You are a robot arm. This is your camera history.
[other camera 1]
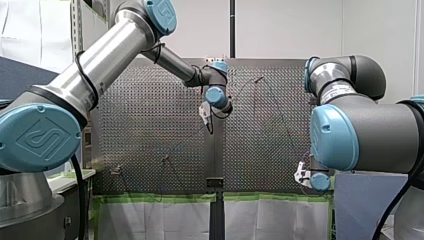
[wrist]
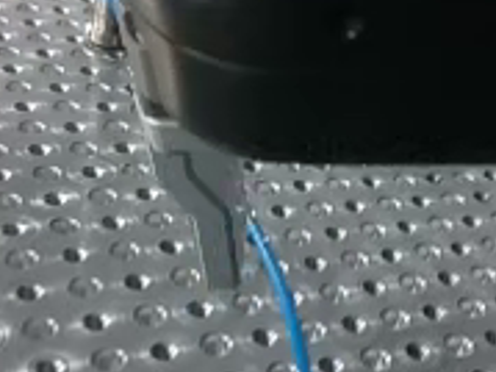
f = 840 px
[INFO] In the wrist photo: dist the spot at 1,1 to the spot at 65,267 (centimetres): 18.1
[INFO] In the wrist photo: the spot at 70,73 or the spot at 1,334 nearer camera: spot at 1,334
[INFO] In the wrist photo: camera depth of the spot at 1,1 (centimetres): 38.1
